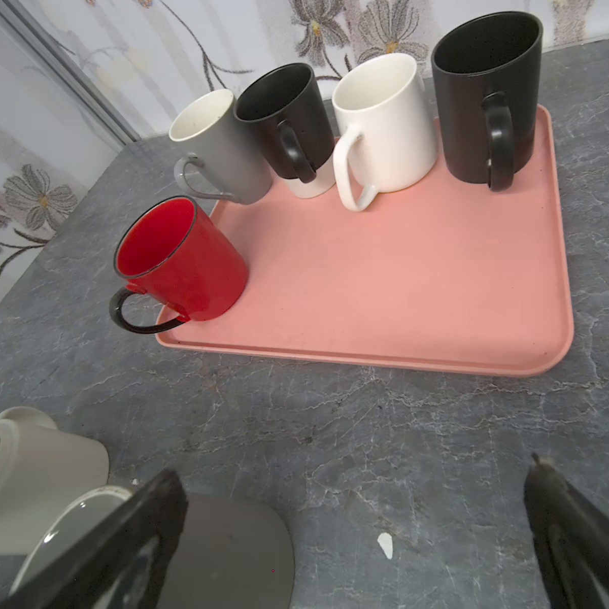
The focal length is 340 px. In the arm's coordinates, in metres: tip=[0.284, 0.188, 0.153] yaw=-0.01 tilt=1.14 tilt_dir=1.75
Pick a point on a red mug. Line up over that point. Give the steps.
Red mug: at (175, 259)
Going straight down, the gripper lands at: (440, 529)
Offset right in the image ≈ -0.175 m
Offset up in the image ≈ 0.176 m
Image right, in the arm's axes = (cos(yaw), sin(yaw)) = (cos(-0.01), sin(-0.01)) = (1.000, -0.010)
Image up, in the arm's axes = (-sin(yaw), cos(yaw)) = (0.010, 1.000)
Move = offset right · image right + offset up · image up = -0.175 · (1.000, -0.010) + 0.176 · (0.010, 1.000) = (-0.173, 0.178) m
Goal = tip + move = (0.284, 0.188) + (-0.173, 0.178) = (0.111, 0.366) m
Length of the move = √((-0.173)² + 0.178²) = 0.248 m
Already lined up (within 0.02 m)? 0.248 ≥ 0.02, so no
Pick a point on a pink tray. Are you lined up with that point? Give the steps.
Pink tray: at (426, 282)
Going straight down, the gripper lands at: (440, 529)
Offset right in the image ≈ 0.015 m (measured in the arm's xy plane; from this camera angle, the point appears left of the landing spot)
Offset up in the image ≈ 0.161 m
Image right, in the arm's axes = (cos(yaw), sin(yaw)) = (cos(-0.01), sin(-0.01)) = (1.000, -0.010)
Image up, in the arm's axes = (-sin(yaw), cos(yaw)) = (0.010, 1.000)
Move = offset right · image right + offset up · image up = 0.015 · (1.000, -0.010) + 0.161 · (0.010, 1.000) = (0.017, 0.161) m
Goal = tip + move = (0.284, 0.188) + (0.017, 0.161) = (0.301, 0.349) m
Length of the move = √(0.017² + 0.161²) = 0.162 m
Lined up (within 0.02 m)? 0.162 ≥ 0.02, so no
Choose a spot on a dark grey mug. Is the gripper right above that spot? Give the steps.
Dark grey mug: at (220, 148)
Going straight down, the gripper lands at: (440, 529)
Offset right in the image ≈ -0.165 m
Offset up in the image ≈ 0.314 m
Image right, in the arm's axes = (cos(yaw), sin(yaw)) = (cos(-0.01), sin(-0.01)) = (1.000, -0.010)
Image up, in the arm's axes = (-sin(yaw), cos(yaw)) = (0.010, 1.000)
Move = offset right · image right + offset up · image up = -0.165 · (1.000, -0.010) + 0.314 · (0.010, 1.000) = (-0.162, 0.316) m
Goal = tip + move = (0.284, 0.188) + (-0.162, 0.316) = (0.122, 0.504) m
Length of the move = √((-0.162)² + 0.316²) = 0.355 m
Lined up (within 0.02 m)? 0.355 ≥ 0.02, so no
